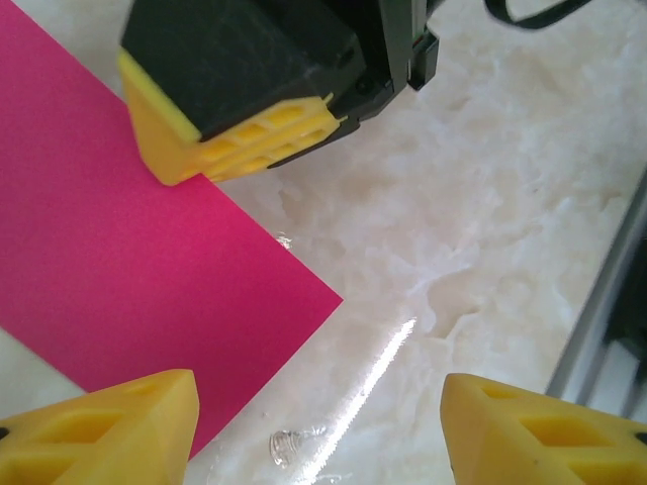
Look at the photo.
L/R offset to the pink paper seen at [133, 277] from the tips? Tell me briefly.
2.6 inches left, roughly.
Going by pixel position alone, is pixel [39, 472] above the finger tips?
No.
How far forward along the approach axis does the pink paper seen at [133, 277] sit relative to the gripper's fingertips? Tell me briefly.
Approx. 2.0 inches.
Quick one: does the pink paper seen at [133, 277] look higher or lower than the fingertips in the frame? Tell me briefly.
The pink paper seen at [133, 277] is higher in the frame.
